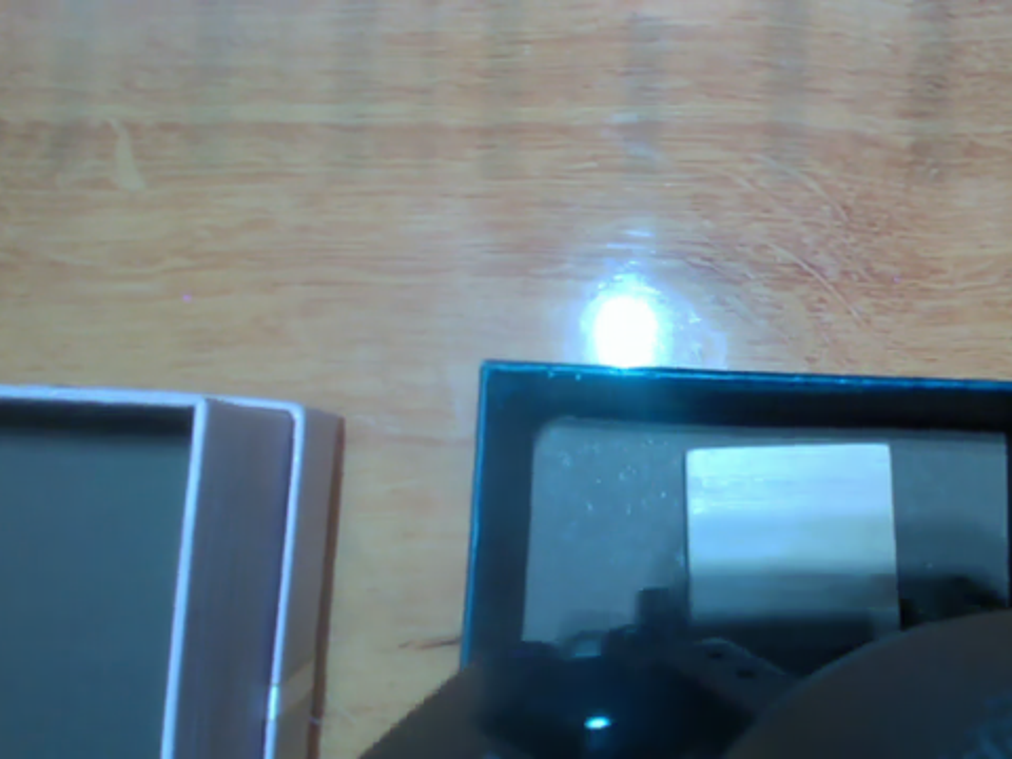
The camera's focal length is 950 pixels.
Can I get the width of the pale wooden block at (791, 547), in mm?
49 millimeters or so.
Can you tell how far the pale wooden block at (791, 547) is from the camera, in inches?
Maybe 9.2 inches.
